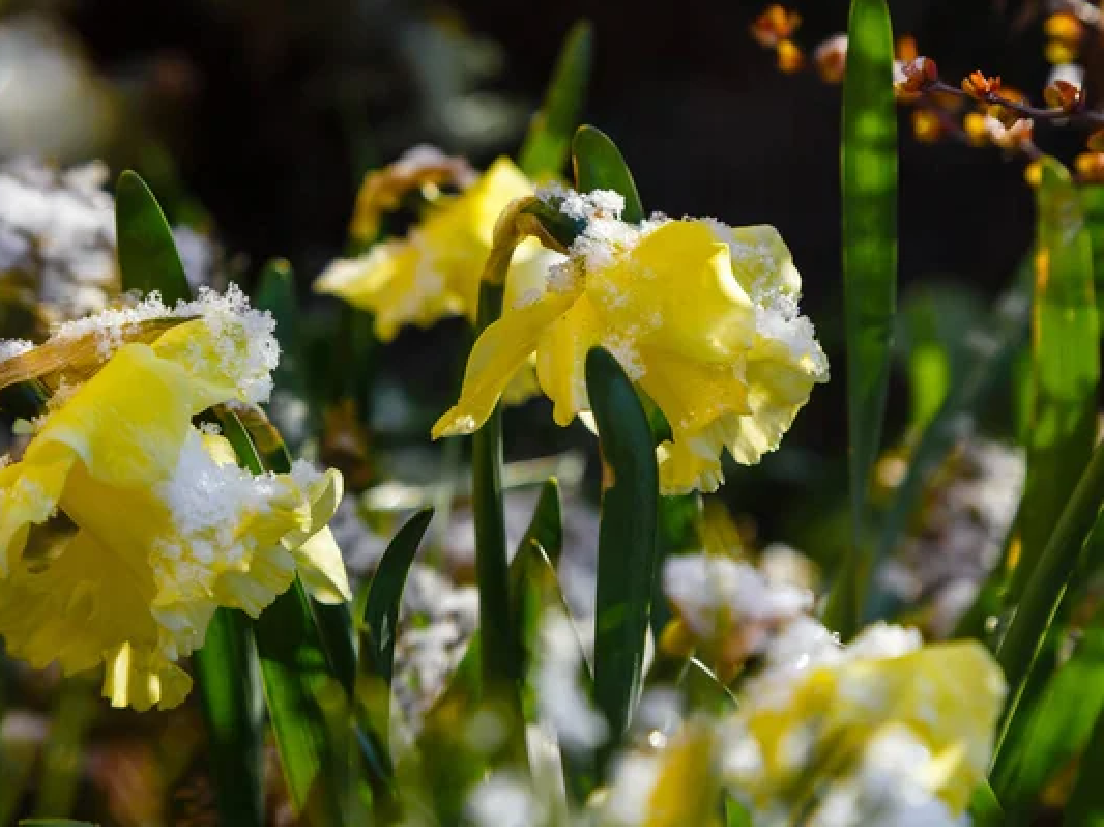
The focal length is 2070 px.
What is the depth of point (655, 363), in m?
0.397
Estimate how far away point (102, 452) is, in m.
0.359
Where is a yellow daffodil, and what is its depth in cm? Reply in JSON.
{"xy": [135, 502], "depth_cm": 36.6}
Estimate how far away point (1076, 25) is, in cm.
54.2
